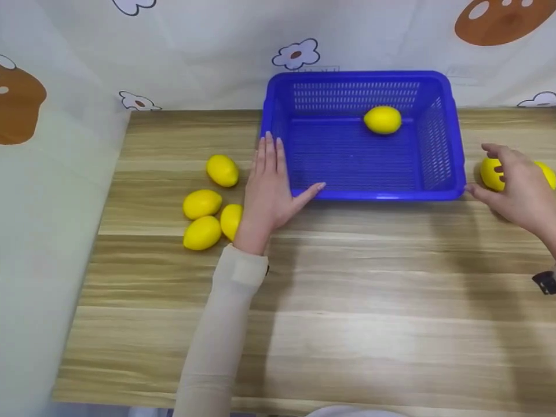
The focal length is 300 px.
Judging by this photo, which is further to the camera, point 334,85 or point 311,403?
point 334,85

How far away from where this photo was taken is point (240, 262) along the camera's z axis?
43.0 centimetres

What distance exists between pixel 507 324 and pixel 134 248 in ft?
2.289

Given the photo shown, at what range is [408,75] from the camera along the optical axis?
22.16 inches

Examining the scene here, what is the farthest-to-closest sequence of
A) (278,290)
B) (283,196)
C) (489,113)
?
(489,113), (278,290), (283,196)

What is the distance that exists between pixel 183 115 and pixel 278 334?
0.528 m

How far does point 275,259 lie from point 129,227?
0.310 meters

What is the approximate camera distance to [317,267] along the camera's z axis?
563 mm

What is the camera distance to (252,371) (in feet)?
1.705

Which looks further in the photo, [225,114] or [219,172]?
[225,114]

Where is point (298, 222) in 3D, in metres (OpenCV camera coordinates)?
(0.041, 0.029, 0.603)

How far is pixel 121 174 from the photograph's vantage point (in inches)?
27.13

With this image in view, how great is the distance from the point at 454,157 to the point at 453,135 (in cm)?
4.3

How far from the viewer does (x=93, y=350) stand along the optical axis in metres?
0.560

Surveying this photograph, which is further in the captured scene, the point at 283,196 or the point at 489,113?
the point at 489,113

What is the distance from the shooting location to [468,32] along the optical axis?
46.2 centimetres

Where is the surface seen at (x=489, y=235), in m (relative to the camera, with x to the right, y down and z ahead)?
(0.394, 0.050, 0.539)

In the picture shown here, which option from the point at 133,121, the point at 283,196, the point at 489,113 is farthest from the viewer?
the point at 133,121

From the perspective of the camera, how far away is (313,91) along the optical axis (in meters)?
0.624

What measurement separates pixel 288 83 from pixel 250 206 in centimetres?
28.9

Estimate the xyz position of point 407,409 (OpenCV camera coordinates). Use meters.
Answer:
(0.201, 0.311, 0.460)

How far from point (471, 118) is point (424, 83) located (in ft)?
0.540

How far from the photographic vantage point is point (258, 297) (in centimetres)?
56.2
